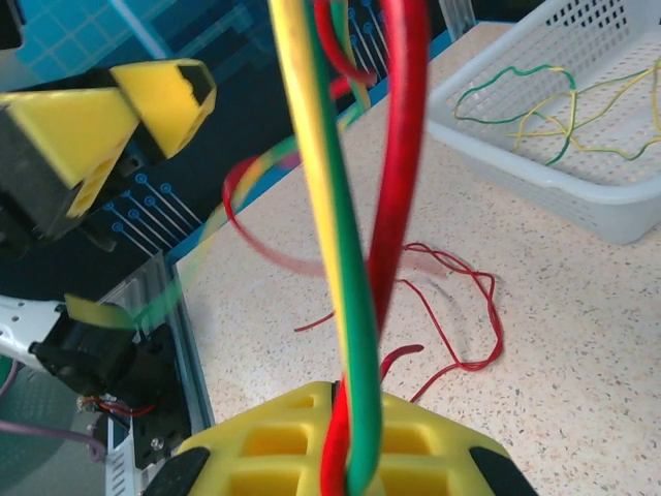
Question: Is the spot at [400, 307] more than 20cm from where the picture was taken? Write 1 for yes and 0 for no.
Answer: 1

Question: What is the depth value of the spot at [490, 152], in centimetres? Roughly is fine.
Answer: about 34cm

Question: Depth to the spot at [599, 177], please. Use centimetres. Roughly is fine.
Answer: about 39cm

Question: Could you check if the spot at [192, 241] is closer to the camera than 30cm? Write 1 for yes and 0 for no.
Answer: 0

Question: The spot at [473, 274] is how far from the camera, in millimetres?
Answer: about 394mm

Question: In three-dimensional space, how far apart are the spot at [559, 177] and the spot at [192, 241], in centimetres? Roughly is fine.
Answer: about 63cm

